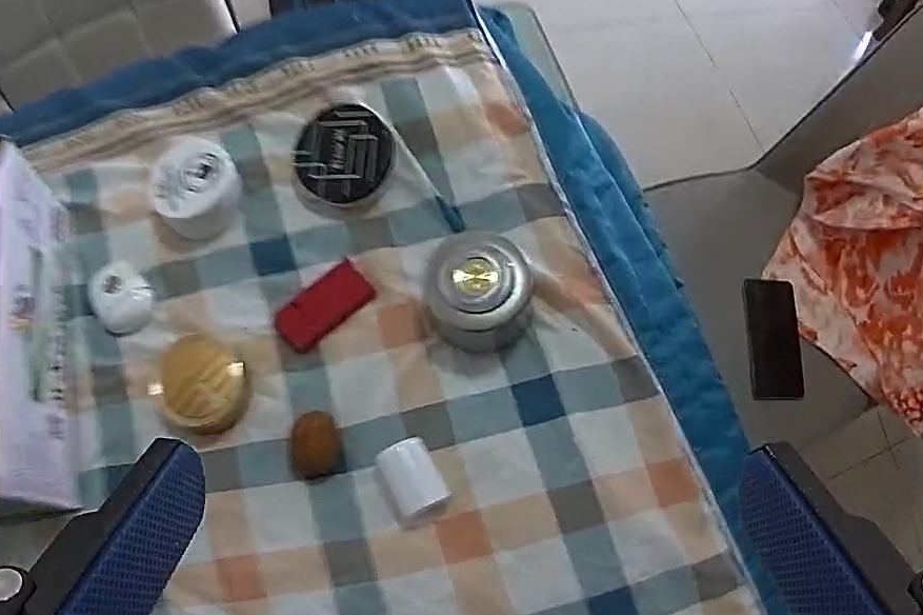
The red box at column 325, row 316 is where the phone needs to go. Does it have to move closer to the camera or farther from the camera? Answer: closer
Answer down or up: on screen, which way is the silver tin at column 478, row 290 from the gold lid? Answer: up
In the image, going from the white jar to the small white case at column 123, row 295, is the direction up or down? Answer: down
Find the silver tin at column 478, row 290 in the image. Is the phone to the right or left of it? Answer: right
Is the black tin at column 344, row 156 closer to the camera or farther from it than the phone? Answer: closer
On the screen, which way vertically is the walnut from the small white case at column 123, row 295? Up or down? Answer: down
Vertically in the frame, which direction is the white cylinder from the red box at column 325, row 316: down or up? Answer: down
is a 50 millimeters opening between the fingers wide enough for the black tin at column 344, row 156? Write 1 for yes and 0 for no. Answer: 0
